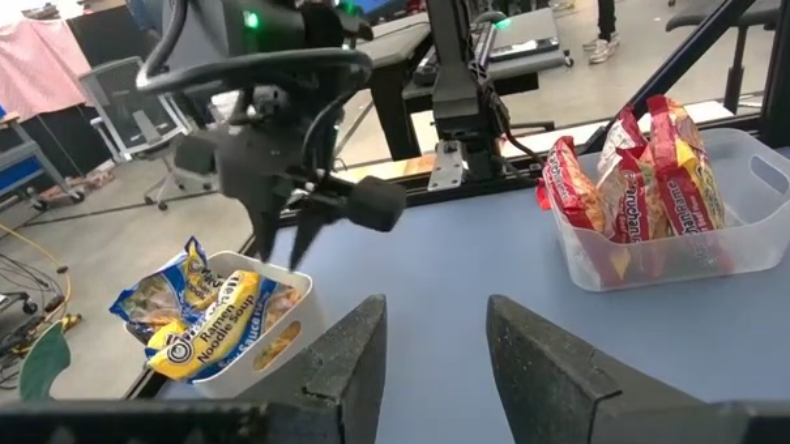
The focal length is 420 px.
Please estimate the fingertips' distance from the yellow-and-blue soy sauce packet at pixel 174,294.

43.1 cm.

